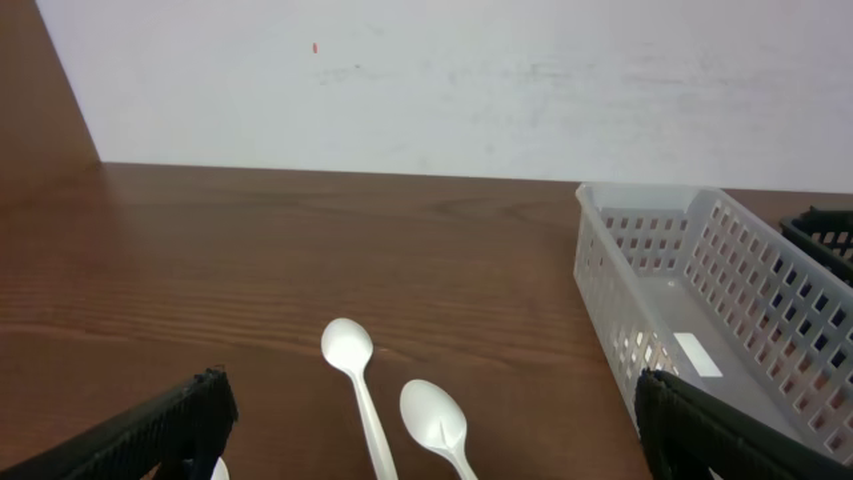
After the wrist spins the camera 180 degrees about its viewing axis, where does the white basket located at x=688, y=268 appear, left or right?
a. right
b. left

b.

Suppose I mirror this picture across its horizontal axis. Would the white basket located at x=688, y=268 then appear on the left or right?
a. left
b. right

b.

Sweeping your eyes across from the right edge, would the black basket located at x=819, y=231 be seen before or after the midpoint?
a. before
b. after

a.

Which side of the frame, right or left, is free of the black basket located at x=819, y=231?
a. right
b. left

b.

